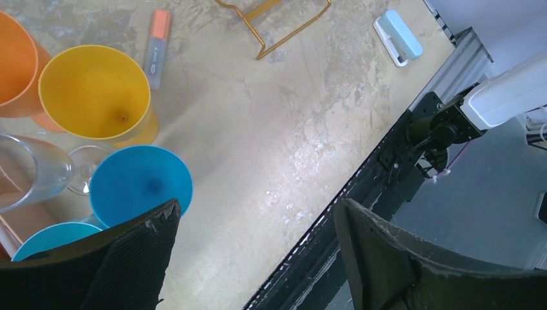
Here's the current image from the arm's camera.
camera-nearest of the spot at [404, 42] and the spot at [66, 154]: spot at [66, 154]
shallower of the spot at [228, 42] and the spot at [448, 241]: spot at [228, 42]
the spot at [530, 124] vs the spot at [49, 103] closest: spot at [49, 103]
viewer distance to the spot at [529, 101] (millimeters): 334
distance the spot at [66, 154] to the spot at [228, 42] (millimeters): 290
